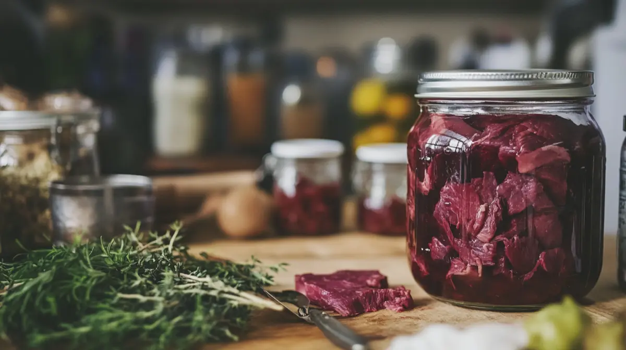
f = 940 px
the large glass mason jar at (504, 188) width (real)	98 millimetres
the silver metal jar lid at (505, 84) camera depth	478 millimetres
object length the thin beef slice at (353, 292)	62 millimetres
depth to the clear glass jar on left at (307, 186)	690 millimetres
